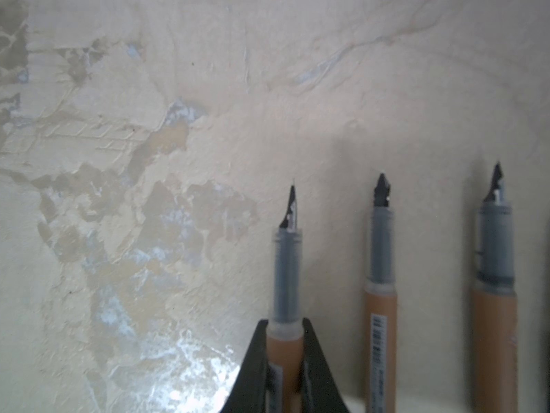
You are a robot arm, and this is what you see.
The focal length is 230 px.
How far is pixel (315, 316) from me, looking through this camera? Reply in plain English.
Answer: Depth: 101 mm.
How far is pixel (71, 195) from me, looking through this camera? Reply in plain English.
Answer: Depth: 132 mm.
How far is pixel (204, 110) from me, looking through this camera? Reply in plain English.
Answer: Depth: 118 mm.
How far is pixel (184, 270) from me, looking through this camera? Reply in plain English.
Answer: Depth: 115 mm.
